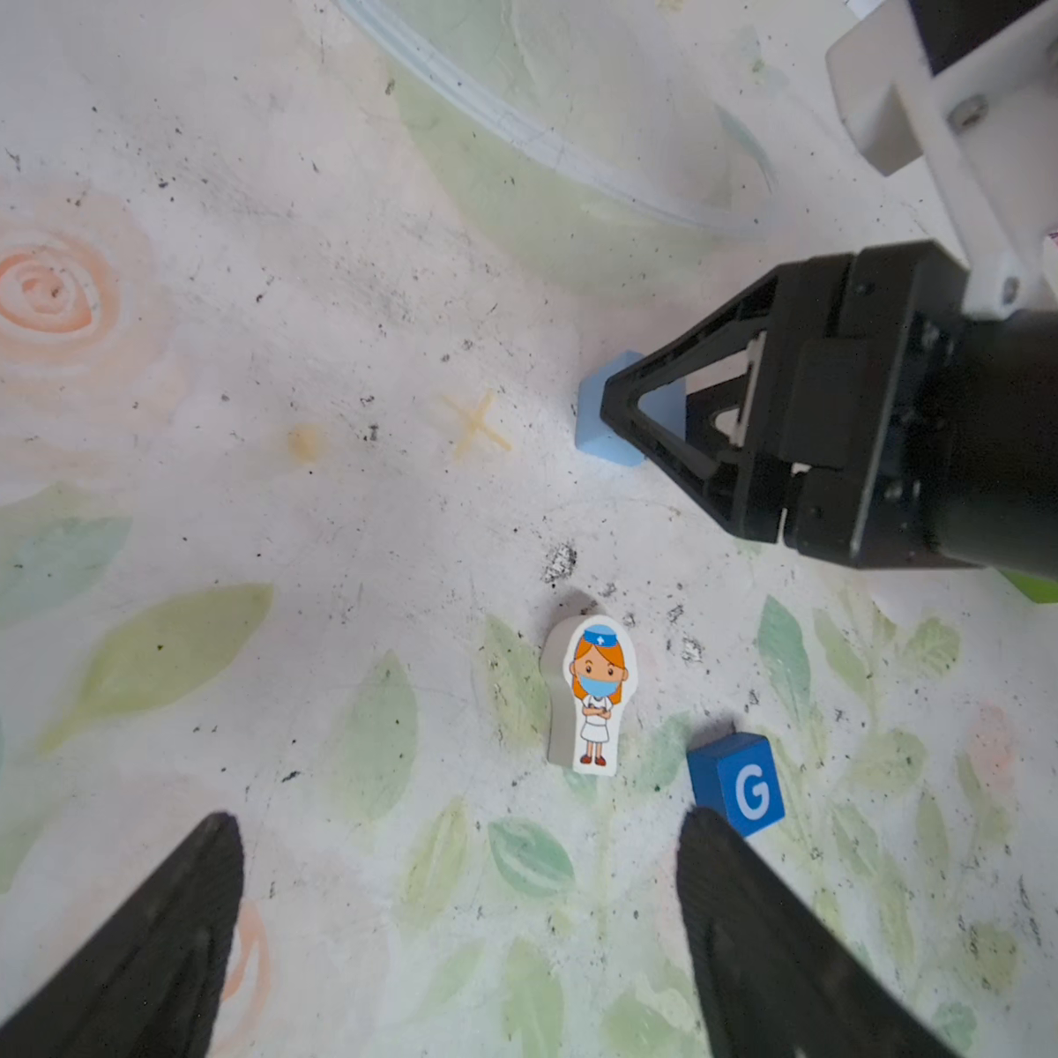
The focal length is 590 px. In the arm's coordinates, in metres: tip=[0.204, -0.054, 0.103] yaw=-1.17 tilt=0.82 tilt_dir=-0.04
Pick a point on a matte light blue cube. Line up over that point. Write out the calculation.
Matte light blue cube: pixel (594, 438)
Where the gripper would land: (327, 770)
Gap right in the image ≈ 0.095 m
Gap up in the image ≈ 0.109 m
Image right, in the arm's axes = (cos(yaw), sin(yaw)) = (cos(-1.17), sin(-1.17)) = (0.390, -0.921)
Image up, in the arm's axes = (-sin(yaw), cos(yaw)) = (0.921, 0.390)
Move = gap right × image right + gap up × image up = 0.095 × (0.390, -0.921) + 0.109 × (0.921, 0.390) = (0.137, -0.045) m
New position = tip + move = (0.204, -0.054) + (0.137, -0.045) = (0.341, -0.099) m
Distance to move = √(0.137² + (-0.045)²) = 0.144 m
Lined up before the move (within 0.02 m)? 0.144 ≥ 0.02, so no
